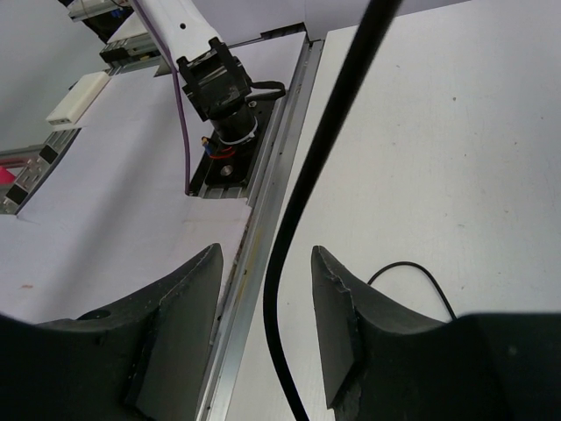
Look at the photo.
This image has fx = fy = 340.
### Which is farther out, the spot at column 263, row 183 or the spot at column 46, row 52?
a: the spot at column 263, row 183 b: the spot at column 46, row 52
b: the spot at column 46, row 52

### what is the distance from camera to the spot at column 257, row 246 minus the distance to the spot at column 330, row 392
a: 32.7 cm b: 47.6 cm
a: 32.7 cm

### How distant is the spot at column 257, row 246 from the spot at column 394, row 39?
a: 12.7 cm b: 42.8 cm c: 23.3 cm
b: 42.8 cm

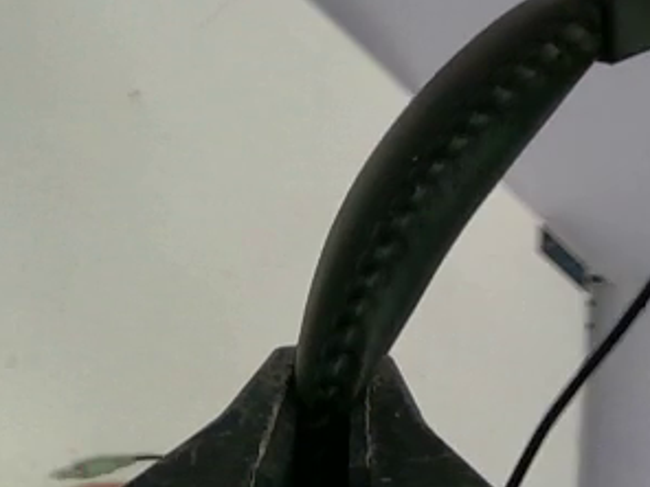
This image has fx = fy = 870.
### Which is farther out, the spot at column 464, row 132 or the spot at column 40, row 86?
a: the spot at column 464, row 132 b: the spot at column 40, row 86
b: the spot at column 40, row 86

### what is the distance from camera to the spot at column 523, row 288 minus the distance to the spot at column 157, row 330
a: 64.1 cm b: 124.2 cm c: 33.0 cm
c: 33.0 cm

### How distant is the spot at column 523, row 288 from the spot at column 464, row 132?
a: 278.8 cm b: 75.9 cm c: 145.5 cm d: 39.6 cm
b: 75.9 cm

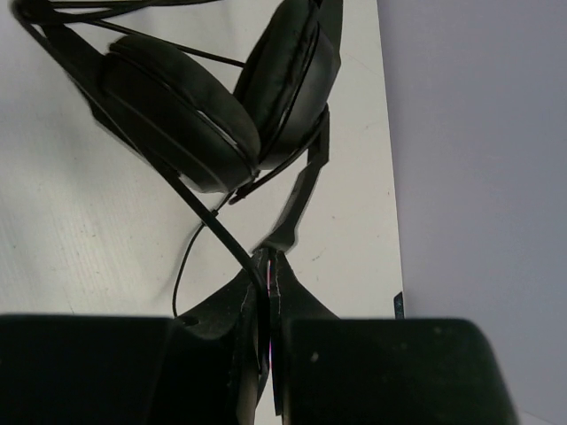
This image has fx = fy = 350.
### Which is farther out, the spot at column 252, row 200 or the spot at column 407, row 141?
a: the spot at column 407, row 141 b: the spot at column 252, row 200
a: the spot at column 407, row 141

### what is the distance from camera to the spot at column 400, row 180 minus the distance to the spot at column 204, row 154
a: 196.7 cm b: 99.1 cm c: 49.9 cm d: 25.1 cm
c: 49.9 cm

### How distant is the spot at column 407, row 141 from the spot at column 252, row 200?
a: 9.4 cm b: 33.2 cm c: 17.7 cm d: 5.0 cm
b: 33.2 cm

